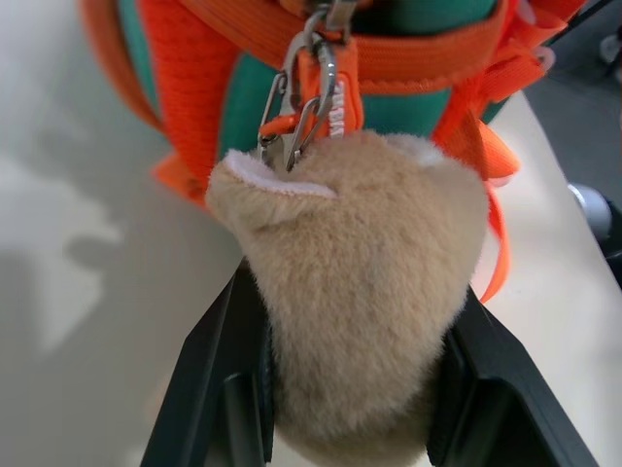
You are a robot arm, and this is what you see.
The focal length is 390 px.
How far is the tan plush cat charm located at (x=364, y=310) from where the picture was taken?
(1) 10 cm (2) 6 cm
2
What's the depth of the spot at pixel (x=330, y=239) in this frame?
(1) 10 cm (2) 6 cm
2
Camera-to-spot at pixel (x=381, y=148) range?
(1) 14 cm (2) 7 cm
2
Tell me how far into the scene the spot at pixel (x=179, y=369) sits, measured from the camera.
(1) 4 cm (2) 6 cm (3) 9 cm
2
Where along the depth axis is the spot at pixel (x=41, y=238), counting from the camera?
(1) 23 cm (2) 13 cm
2
How far into the scene is the spot at pixel (x=290, y=131), counting from the camera?
(1) 8 cm (2) 18 cm (3) 5 cm (4) 12 cm
1
I need to know if the spot at pixel (x=65, y=187) is closer than 6 cm to the camera.
(1) Yes (2) No
2
